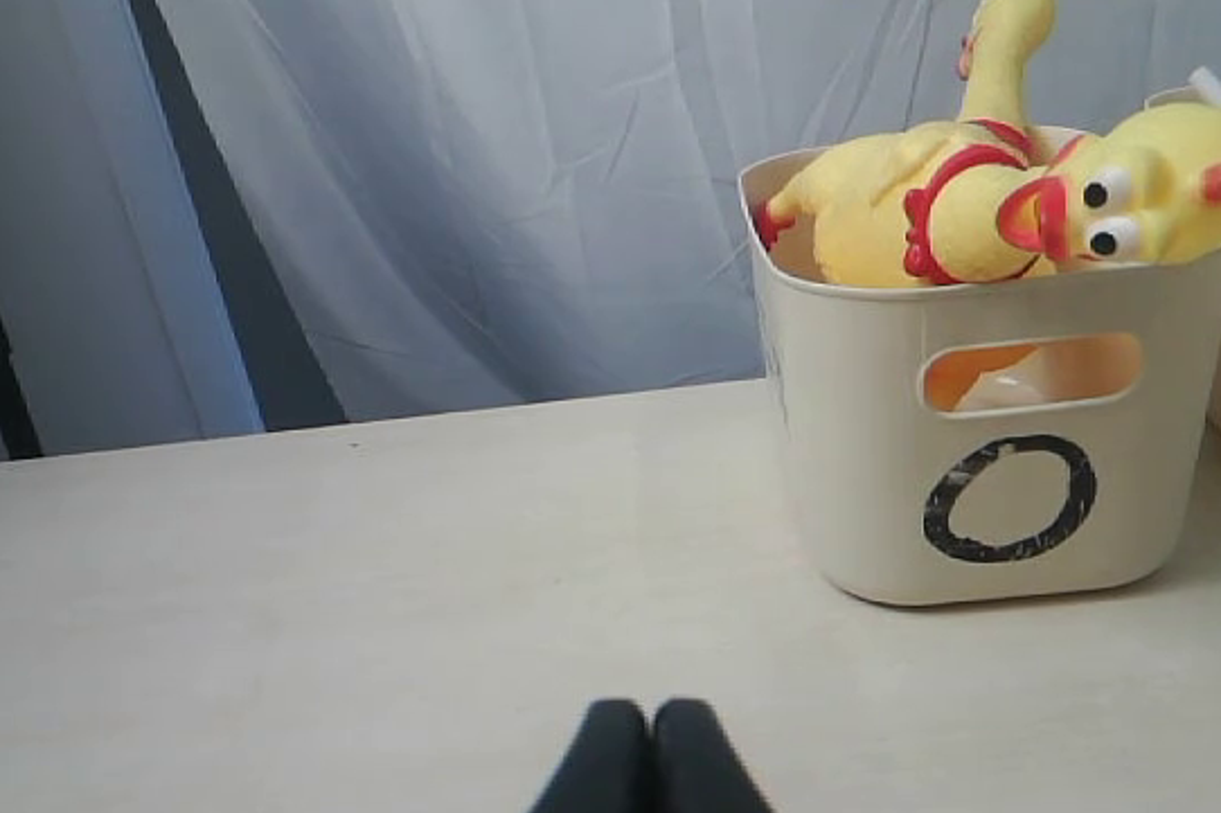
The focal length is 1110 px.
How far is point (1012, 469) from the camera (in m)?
0.43
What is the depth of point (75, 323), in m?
1.05
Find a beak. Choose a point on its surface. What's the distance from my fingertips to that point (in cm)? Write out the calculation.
Where the fingertips would meet: pixel (657, 776), depth ≈ 12.0 cm
Beak: pixel (1032, 217), depth ≈ 28.2 cm
Forward = object depth - fingertip depth = 28.2 - 12.0 = 16.2 cm
Right of the fingertips ≈ 9.7 cm
Down from the fingertips ≈ -9.9 cm
Total distance = √(forward² + right² + down²) = √(16.2² + 9.7² + (-9.9)²) = 21.3 cm
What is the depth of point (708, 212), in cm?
81.5
